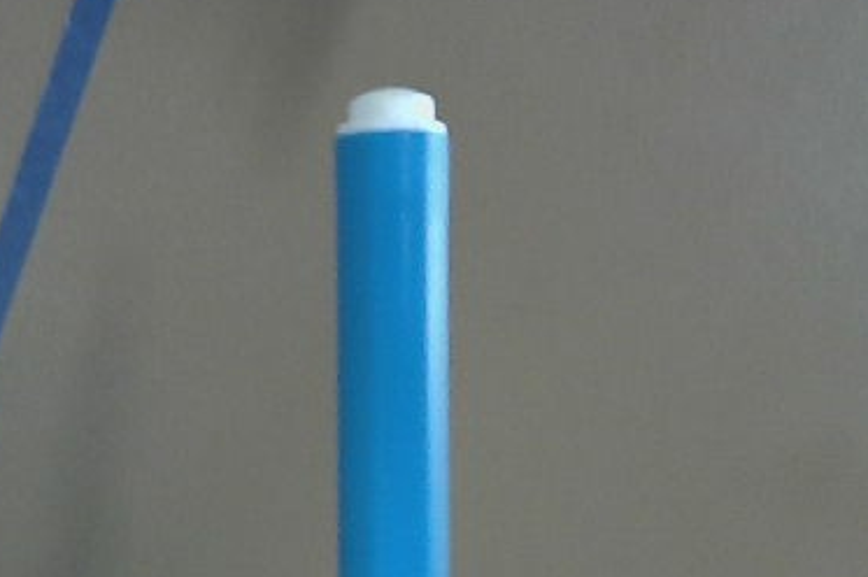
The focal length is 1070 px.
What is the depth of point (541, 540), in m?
0.404
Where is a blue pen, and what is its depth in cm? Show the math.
Pixel: (389, 140)
Edges: (340, 454), (447, 454)
Span in pixels = 447 - 340 = 107 px
Actual span: about 1.4 cm
Depth = focal length * actual span / span in pixels = 1070 * 1.4 / 107 = 14.0 cm
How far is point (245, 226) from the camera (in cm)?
32.1
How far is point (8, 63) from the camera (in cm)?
28.4
